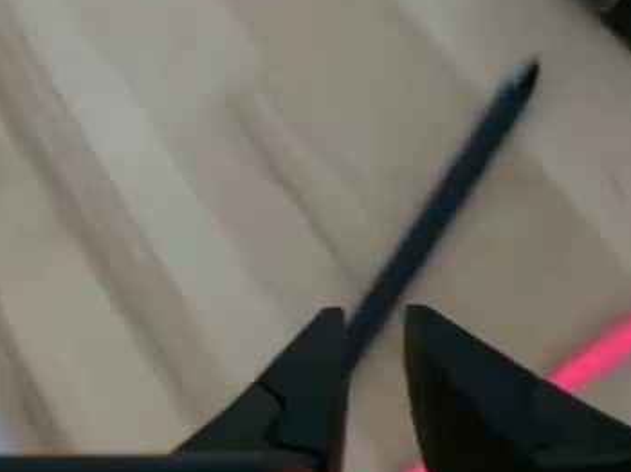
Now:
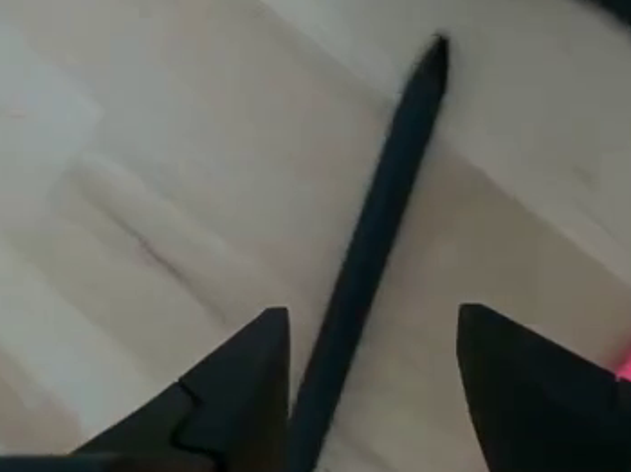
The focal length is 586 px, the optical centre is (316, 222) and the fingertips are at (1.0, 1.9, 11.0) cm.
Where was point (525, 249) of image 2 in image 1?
[558, 229]
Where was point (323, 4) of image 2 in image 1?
[449, 18]
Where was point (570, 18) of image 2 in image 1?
[627, 71]
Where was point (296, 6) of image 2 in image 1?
[429, 16]
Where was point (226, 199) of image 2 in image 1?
[340, 139]
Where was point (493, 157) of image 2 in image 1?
[550, 155]
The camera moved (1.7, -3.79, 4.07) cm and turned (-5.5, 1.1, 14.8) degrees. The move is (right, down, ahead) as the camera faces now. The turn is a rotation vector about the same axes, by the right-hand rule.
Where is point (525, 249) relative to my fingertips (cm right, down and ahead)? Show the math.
Same point in image 1: (558, 229)
Lens distortion: small
Corrected for the turn = (558, 229) rotated by (5.5, -1.1, -14.8) degrees = (534, 113)
Parallax in y = 113 - 249 = -136 px
Pixels from centre = 113 - 222 = -109 px
Depth = (focal length * move down - pixels from centre * move ahead) / parallax = (586 * (-3.79) - (-109) * 4.07) / (-136) = (-2220.94 - (-443.63)) / (-136) = -1777.31 / (-136) = 13.1 cm
Right of the camera = (x - centre x) * depth / focal length = (525 - 316) * 13.1 / 586 = 4.7 cm
Down from the camera = (y - centre y) * depth / focal length = (249 - 222) * 13.1 / 586 = 0.6 cm
From the fingertips = (right, down, depth) - fingertips = (4.7, 0.6, 13.1) - (1.0, 1.9, 11.0) = (3.7, -1.3, 2.1) cm
Would the fingertips close on that exact spot? no
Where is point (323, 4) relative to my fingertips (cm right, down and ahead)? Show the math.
Same point in image 1: (449, 18)
Lens distortion: small
Corrected for the turn = (449, 18) rotated by (5.5, -1.1, -14.8) degrees = (377, -73)
Parallax in y = -73 - 4 = -77 px
Pixels from centre = -73 - 222 = -295 px
Depth = (focal length * move down - pixels from centre * move ahead) / parallax = (586 * (-3.79) - (-295) * 4.07) / (-77) = (-2220.94 - (-1200.65)) / (-77) = -1020.29 / (-77) = 13.3 cm
Right of the camera = (x - centre x) * depth / focal length = (323 - 316) * 13.3 / 586 = 0.2 cm
Down from the camera = (y - centre y) * depth / focal length = (4 - 222) * 13.3 / 586 = -4.9 cm
From the fingertips = (right, down, depth) - fingertips = (0.2, -4.9, 13.3) - (1.0, 1.9, 11.0) = (-0.8, -6.8, 2.3) cm
Would the fingertips close on that exact spot? no
